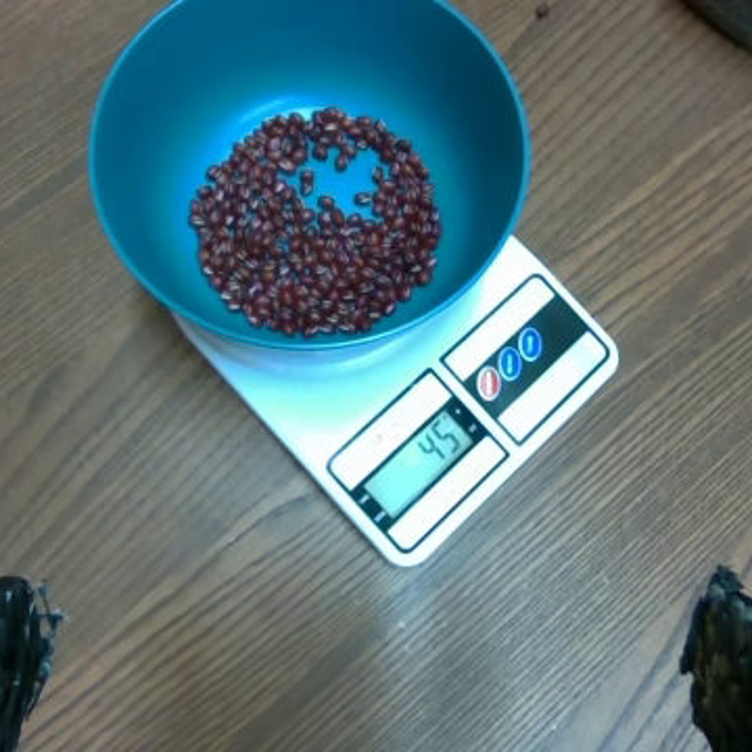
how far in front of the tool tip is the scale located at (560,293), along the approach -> Still 24.8 cm.
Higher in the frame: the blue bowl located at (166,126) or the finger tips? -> The blue bowl located at (166,126) is higher in the frame.
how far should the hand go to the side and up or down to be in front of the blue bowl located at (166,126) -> That's 9.1 cm left and 4.1 cm up.
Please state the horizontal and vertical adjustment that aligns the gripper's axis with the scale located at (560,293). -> The gripper should go 9.1 cm right and 3.8 cm down.
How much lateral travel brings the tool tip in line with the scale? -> Maybe 9.1 cm right.
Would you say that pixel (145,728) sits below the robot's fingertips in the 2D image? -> Yes.
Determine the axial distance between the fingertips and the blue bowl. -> Roughly 24.1 cm ahead of the tips.
